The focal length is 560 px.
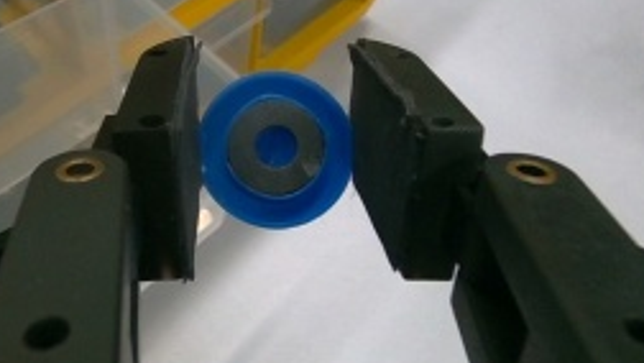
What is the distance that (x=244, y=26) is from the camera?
30.6cm

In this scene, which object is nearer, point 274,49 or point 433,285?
point 433,285

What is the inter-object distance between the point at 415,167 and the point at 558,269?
27 mm

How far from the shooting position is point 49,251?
6.1 cm

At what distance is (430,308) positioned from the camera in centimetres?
33.7

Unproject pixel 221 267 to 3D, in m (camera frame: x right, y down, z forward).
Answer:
(-0.060, 0.050, 0.327)

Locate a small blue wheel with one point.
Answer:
(274, 149)

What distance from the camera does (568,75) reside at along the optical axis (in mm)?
465

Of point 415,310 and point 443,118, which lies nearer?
point 443,118

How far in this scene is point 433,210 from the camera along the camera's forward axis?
92 mm

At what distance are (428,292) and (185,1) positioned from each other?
0.705 feet

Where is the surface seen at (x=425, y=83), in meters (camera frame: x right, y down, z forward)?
(0.018, -0.017, 0.099)

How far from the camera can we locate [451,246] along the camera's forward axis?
0.095 meters

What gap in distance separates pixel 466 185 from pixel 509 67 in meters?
0.400

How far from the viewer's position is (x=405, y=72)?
10.1cm

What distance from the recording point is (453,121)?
0.088 m

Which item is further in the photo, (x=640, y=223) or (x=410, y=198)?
(x=640, y=223)

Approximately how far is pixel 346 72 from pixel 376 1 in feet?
0.301
